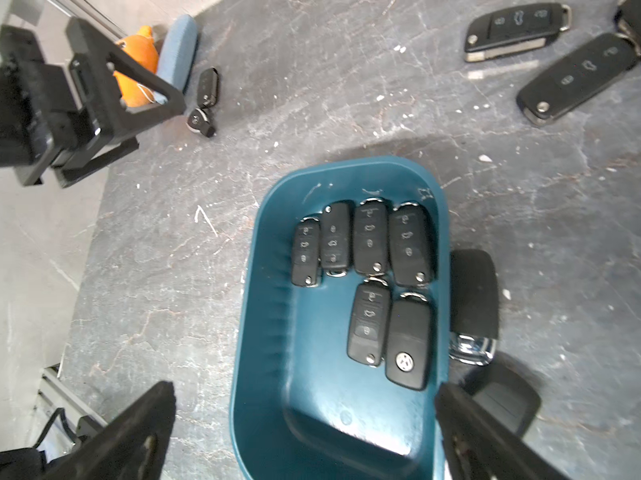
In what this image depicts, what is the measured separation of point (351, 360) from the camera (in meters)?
0.252

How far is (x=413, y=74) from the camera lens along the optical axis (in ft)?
0.913

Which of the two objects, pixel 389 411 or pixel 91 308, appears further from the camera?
pixel 91 308

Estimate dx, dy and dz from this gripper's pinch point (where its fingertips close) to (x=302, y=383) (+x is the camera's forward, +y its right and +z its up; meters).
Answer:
(0.174, -0.015, -0.083)

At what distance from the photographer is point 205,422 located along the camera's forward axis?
322 millimetres

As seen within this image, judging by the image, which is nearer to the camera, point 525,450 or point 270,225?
point 525,450

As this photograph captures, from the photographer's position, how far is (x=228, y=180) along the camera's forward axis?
1.255 feet

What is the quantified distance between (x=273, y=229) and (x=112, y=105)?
0.498 feet

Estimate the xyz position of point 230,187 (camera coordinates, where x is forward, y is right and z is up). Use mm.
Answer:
(379, -129, 70)

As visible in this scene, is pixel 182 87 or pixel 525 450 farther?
pixel 182 87

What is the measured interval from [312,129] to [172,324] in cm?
32.2

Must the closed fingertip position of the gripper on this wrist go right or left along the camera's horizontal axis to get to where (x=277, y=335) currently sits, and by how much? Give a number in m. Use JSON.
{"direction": "left", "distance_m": 0.041}

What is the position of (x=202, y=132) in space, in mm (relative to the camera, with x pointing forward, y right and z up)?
(411, -184, 156)

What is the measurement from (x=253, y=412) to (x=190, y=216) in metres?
0.285

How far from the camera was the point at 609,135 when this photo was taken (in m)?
0.200

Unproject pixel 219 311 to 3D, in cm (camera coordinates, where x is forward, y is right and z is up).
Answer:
(34.6, -13.2, -8.6)

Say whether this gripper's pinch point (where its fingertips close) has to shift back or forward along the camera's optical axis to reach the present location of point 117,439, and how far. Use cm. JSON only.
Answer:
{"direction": "back", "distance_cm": 2.9}

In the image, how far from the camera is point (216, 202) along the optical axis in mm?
388

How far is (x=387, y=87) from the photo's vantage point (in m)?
0.290

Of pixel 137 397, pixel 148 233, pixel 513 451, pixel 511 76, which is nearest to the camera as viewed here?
pixel 513 451

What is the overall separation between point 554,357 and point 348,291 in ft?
0.508

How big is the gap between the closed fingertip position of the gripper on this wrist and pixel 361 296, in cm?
15.1

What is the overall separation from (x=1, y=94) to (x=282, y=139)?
244 millimetres

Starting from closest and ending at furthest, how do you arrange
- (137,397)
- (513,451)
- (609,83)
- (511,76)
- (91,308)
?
(513,451), (609,83), (511,76), (137,397), (91,308)

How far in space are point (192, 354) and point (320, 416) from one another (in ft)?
0.654

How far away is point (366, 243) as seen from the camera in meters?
0.247

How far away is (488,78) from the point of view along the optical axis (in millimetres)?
244
